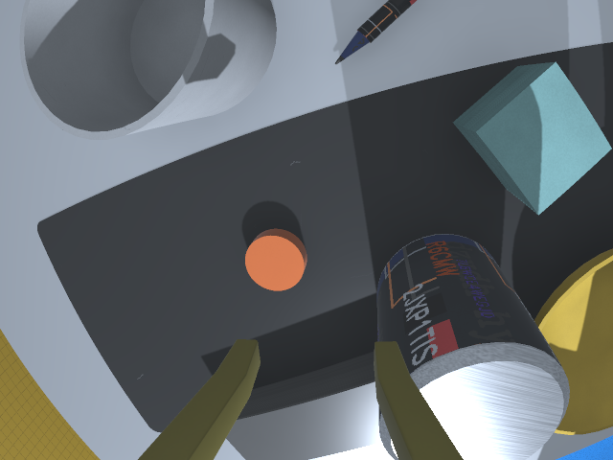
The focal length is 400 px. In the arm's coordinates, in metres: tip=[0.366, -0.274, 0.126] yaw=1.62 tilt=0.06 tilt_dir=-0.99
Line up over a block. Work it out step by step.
Block: pixel (534, 133)
Spot straight below the gripper: (341, 229)
Offset right in the picture ≈ 0.085 m
Offset up in the picture ≈ 0.061 m
Picture right, in the arm's axes = (cos(yaw), sin(yaw)) = (cos(1.62), sin(1.62)) = (-0.049, 0.999)
Picture up, in the arm's axes = (-sin(yaw), cos(yaw)) = (-0.999, -0.049)
Move = offset right × picture right + offset up × picture up = 0.085 × (-0.049, 0.999) + 0.061 × (-0.999, -0.049) = (-0.065, 0.082) m
Goal = tip + move = (0.366, -0.274) + (-0.065, 0.082) = (0.301, -0.192) m
Length of the move = √((-0.065)² + 0.082²) = 0.105 m
Lined up before moving (within 0.02 m)? 0.105 ≥ 0.02, so no
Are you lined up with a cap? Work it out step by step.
Cap: pixel (276, 260)
Spot straight below the gripper: (341, 229)
Offset right in the picture ≈ -0.035 m
Offset up in the picture ≈ -0.014 m
Picture right, in the arm's axes = (cos(yaw), sin(yaw)) = (cos(1.62), sin(1.62)) = (-0.049, 0.999)
Picture up, in the arm's axes = (-sin(yaw), cos(yaw)) = (-0.999, -0.049)
Move = offset right × picture right + offset up × picture up = -0.035 × (-0.049, 0.999) + (-0.014) × (-0.999, -0.049) = (0.016, -0.034) m
Goal = tip + move = (0.366, -0.274) + (0.016, -0.034) = (0.382, -0.308) m
Length of the move = √(0.016² + (-0.034)²) = 0.038 m
Lined up (within 0.02 m)? 0.038 ≥ 0.02, so no
